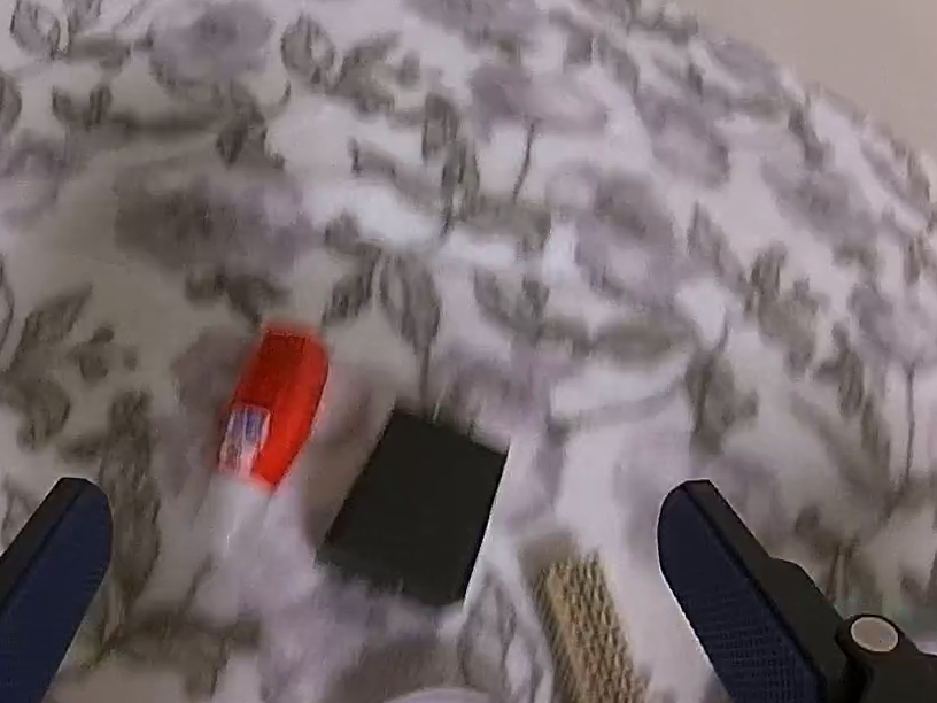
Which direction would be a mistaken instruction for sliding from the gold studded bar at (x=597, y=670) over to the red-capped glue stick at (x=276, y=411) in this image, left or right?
right
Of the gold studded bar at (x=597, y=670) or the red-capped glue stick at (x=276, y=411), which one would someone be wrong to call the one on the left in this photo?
the gold studded bar
